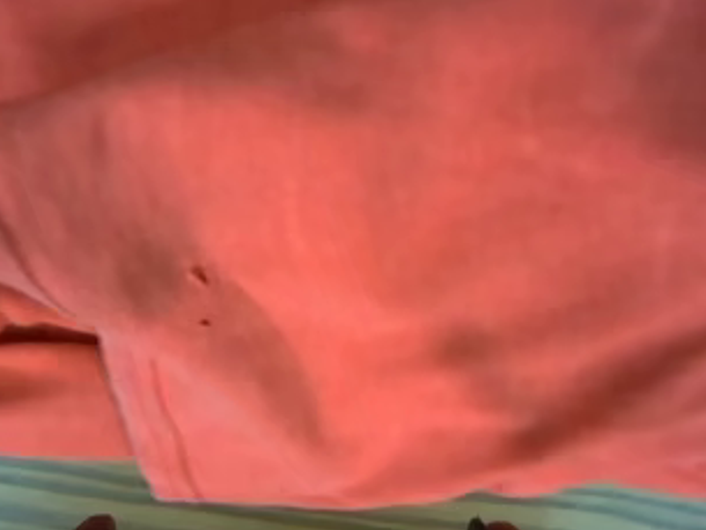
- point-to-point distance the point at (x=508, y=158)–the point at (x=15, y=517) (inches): 9
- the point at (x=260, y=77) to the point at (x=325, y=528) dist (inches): 7
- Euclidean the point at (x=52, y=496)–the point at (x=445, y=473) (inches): 6
